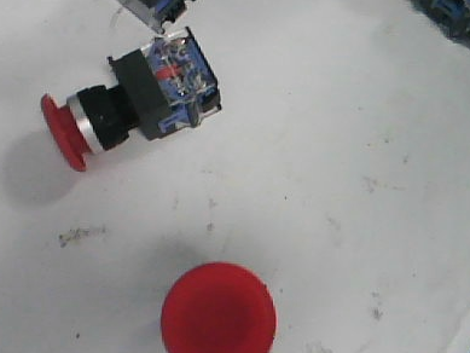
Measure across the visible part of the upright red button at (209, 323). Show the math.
True span ≈ 3.7 cm
Endpoints: (161, 323), (276, 323)
Span in pixels = 276 - 161 = 115 px
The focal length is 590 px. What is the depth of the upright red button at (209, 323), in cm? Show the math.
Depth = focal length · true span / span in pixels = 590 · 3.7 / 115 = 19.0 cm
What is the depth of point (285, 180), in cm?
30.2
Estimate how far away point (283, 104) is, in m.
0.310
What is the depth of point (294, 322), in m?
0.289
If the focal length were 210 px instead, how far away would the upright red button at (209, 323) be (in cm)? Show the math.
Depth = focal length · true span / span in pixels = 210 · 3.7 / 115 = 6.8 cm
